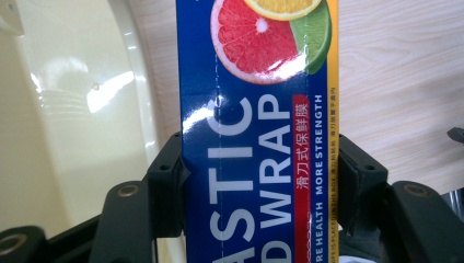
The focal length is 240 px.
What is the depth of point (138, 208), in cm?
6.0
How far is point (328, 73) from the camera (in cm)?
7.7
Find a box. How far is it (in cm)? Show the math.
Position in the image: (258, 48)
Opposite edges: (182, 131), (337, 131)
Size in pixels = 337 − 182 = 155 px
Real size ≈ 5.2 cm
Depth = focal length × real size / size in pixels = 240 × 5.2 / 155 = 8.1 cm
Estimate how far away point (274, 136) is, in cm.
7.9
